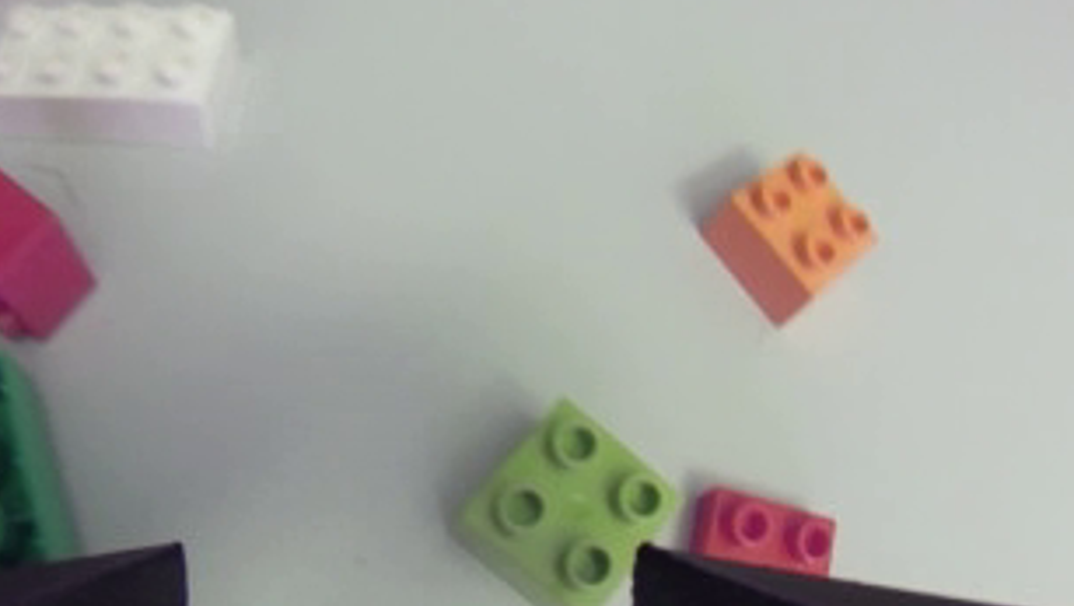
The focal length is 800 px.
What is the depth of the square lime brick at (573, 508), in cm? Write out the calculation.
Actual span ≈ 3.3 cm
Opposite edges: (510, 581), (626, 449)
Span in the image = √((626 − 510)² + (581 − 449)²) = 176 px
Distance = focal length × actual span ÷ span in the image = 800 × 3.3 ÷ 176 = 15.0 cm
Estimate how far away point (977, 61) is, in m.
0.239
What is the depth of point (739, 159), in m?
0.203
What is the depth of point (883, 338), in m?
0.187
